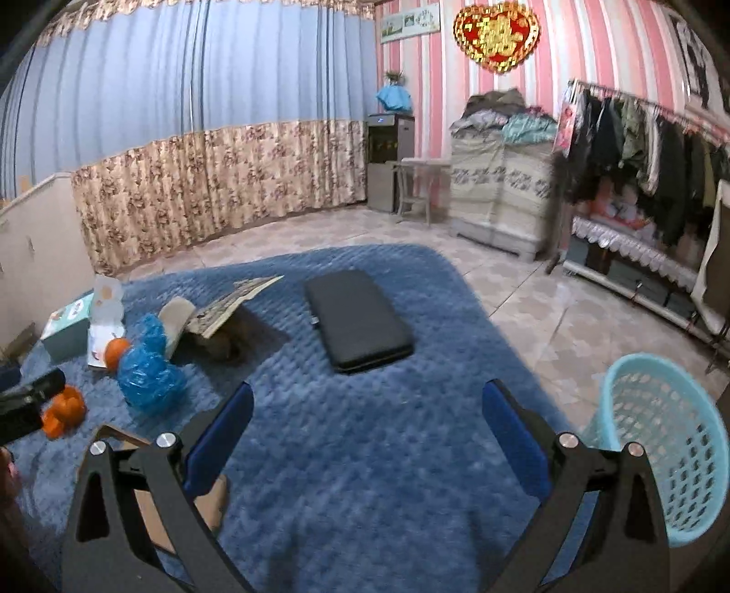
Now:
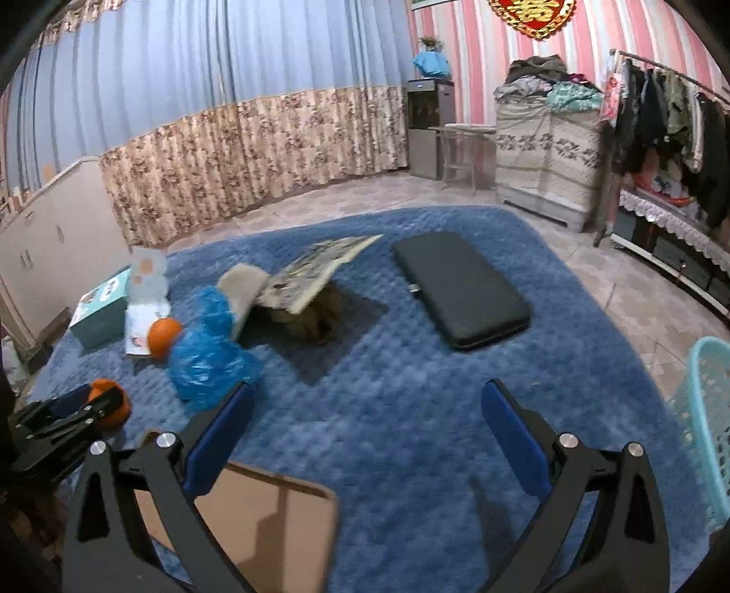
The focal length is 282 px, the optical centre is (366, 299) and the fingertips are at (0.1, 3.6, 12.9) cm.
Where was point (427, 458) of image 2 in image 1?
[297, 456]
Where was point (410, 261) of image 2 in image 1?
[315, 297]
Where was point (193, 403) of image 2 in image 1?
[134, 402]
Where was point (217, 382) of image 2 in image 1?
[150, 386]
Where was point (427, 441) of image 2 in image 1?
[300, 443]
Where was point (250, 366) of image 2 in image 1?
[175, 376]
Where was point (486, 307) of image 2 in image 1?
[370, 336]
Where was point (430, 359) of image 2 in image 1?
[314, 379]
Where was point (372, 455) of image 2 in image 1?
[256, 449]
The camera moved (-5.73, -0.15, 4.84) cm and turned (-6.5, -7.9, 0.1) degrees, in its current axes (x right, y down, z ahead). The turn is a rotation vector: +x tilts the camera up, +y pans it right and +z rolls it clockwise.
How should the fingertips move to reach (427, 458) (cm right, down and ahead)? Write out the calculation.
Same point in image 1: (297, 456)
Lens distortion: too large to triangulate
Estimated depth ≈ 13.9 cm
Right of the camera ≈ 3.5 cm
Down from the camera ≈ 9.1 cm
Offset = (right, down, depth) - fingertips = (3.5, 9.1, 13.9) - (0.1, 3.6, 12.9) = (3.4, 5.5, 1.0) cm
Is that point where the fingertips would close? no
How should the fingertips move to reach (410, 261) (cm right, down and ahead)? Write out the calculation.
Same point in image 1: (315, 297)
Lens distortion: small
Corrected for the turn = (315, 297) rotated by (6.5, 7.9, -0.1) degrees = (354, 265)
Disparity in x = 354 - 410 = -56 px
Pixels from centre = 354 - 366 = -12 px
Depth = (focal length × move right - pixels from centre × move ahead) / disparity = (282 × (-5.73) - (-12) × 4.84) / (-56) = (-1615.86 - (-58.08)) / (-56) = -1557.78 / (-56) = 27.8 cm
Right of the camera = (x - centre x) × depth / focal length = (410 - 366) × 27.8 / 282 = 4.3 cm
Down from the camera = (y - centre y) × depth / focal length = (261 - 299) × 27.8 / 282 = -3.7 cm
Offset = (right, down, depth) - fingertips = (4.3, -3.7, 27.8) - (0.1, 3.6, 12.9) = (4.2, -7.3, 14.9) cm
Is that point where the fingertips would close? no
